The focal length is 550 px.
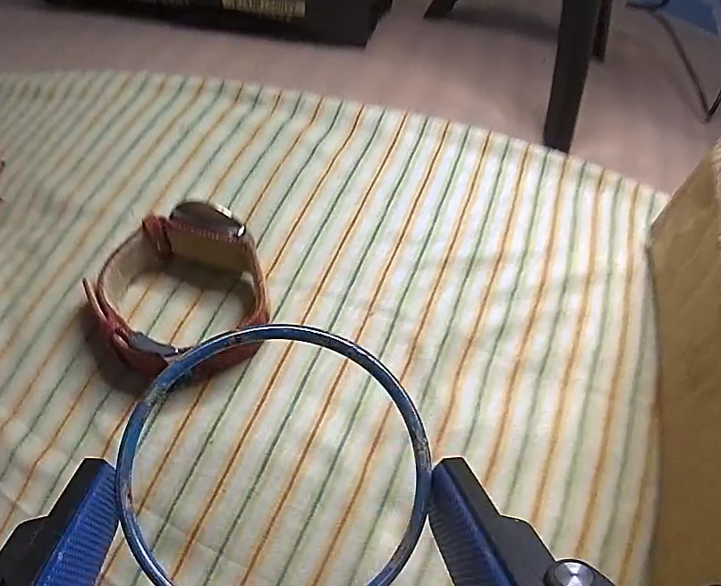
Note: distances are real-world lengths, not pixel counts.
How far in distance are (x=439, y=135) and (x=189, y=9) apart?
16.6cm

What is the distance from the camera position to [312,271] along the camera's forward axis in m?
0.193

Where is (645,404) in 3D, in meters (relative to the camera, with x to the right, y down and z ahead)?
(0.104, 0.038, 0.177)

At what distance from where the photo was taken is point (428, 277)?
196 millimetres

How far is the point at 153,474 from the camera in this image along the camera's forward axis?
149 mm

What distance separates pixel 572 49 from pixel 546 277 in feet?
0.384

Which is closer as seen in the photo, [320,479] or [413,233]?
[320,479]

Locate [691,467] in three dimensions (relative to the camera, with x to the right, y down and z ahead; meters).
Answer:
(0.100, 0.049, 0.136)

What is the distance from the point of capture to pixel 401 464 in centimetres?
16.0

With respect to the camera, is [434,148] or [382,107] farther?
[382,107]

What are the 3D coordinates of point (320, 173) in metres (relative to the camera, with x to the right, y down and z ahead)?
(-0.015, -0.048, 0.218)

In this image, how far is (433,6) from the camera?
311 millimetres

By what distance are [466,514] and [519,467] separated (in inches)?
2.99

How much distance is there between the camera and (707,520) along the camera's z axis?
0.385ft

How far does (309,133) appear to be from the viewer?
9.06 inches

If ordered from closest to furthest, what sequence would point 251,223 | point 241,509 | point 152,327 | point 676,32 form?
point 241,509
point 152,327
point 251,223
point 676,32

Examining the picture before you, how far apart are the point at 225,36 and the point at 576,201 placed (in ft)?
0.661

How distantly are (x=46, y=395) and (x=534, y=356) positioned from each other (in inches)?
6.52

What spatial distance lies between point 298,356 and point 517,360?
0.245ft

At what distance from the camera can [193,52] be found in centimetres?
26.5

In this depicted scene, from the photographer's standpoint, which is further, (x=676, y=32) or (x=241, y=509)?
(x=676, y=32)

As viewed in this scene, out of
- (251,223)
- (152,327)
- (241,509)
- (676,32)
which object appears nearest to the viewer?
(241,509)

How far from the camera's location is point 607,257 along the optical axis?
0.211m
